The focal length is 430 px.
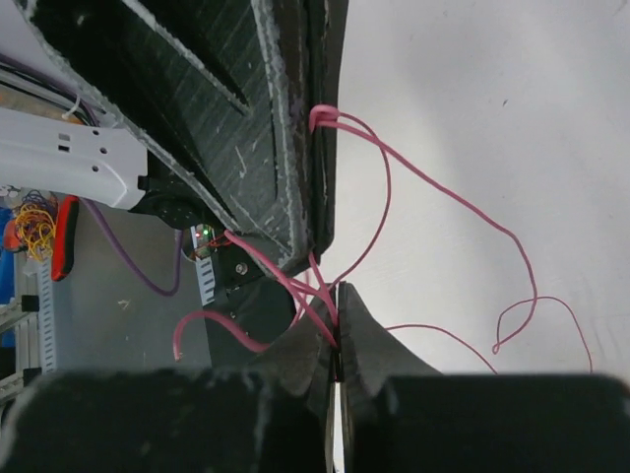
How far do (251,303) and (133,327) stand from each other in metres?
0.217

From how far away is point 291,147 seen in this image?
9.1cm

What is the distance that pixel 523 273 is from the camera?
344 mm

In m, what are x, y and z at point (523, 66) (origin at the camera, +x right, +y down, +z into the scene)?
(0.190, -0.155, 0.374)

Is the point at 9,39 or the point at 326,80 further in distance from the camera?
the point at 9,39

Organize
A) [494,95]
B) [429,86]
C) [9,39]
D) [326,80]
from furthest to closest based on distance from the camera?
[9,39]
[429,86]
[494,95]
[326,80]

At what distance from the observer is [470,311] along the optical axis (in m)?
0.363

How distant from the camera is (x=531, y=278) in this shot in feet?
1.118

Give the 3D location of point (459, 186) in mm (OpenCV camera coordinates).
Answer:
(134, -46, 387)

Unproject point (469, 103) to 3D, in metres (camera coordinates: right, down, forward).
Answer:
(0.147, -0.126, 0.396)

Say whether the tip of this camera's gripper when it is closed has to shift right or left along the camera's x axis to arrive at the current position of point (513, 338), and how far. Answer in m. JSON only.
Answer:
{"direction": "right", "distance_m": 0.156}

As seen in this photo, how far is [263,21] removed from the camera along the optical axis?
0.278ft

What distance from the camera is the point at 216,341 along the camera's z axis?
0.517 m

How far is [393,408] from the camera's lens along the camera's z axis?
0.103 feet

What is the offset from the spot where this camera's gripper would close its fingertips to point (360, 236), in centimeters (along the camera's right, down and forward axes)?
(3.9, -1.9, 28.5)

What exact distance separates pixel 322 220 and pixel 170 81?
0.163 ft

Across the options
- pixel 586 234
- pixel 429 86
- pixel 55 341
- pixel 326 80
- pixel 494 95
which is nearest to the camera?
pixel 326 80

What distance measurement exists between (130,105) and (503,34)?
1.290 ft

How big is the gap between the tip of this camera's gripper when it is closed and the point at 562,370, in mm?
264

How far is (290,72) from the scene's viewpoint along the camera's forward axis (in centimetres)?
8.7

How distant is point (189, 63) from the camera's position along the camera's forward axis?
0.100 m

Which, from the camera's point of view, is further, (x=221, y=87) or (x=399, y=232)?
(x=399, y=232)

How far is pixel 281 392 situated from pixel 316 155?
0.216ft

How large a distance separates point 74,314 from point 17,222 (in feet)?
0.590

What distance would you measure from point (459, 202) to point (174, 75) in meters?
0.327

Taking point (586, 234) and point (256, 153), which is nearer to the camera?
point (256, 153)

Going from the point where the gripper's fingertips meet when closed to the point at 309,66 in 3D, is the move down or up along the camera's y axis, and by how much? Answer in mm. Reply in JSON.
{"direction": "up", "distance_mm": 55}
